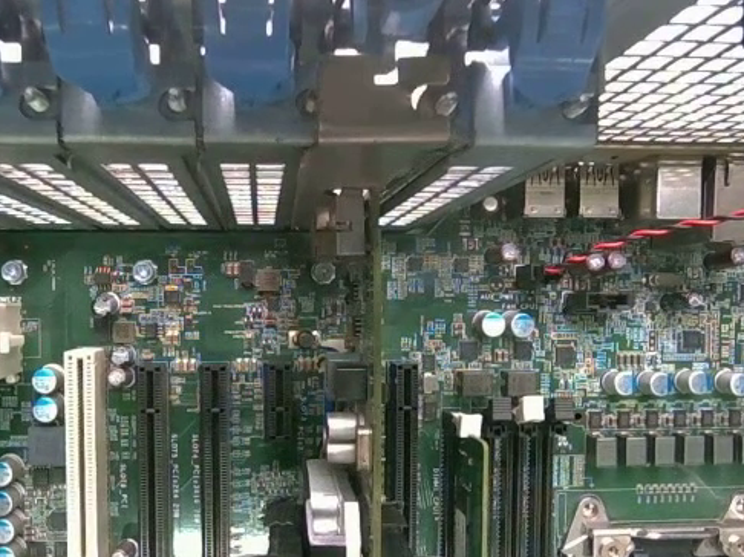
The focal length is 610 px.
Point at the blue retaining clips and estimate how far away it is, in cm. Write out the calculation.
Position in the image: (256, 26)
Opposite edges: (204, 31), (290, 31)
Size in the image = 290 - 204 = 86 px
Actual size ≈ 1.1 cm
Distance = focal length * actual size / size in the image = 610 * 1.1 / 86 = 7.8 cm
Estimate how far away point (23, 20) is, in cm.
8.4
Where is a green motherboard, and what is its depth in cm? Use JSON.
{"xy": [241, 409], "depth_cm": 20.0}
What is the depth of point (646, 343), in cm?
20.7
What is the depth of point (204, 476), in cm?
19.9
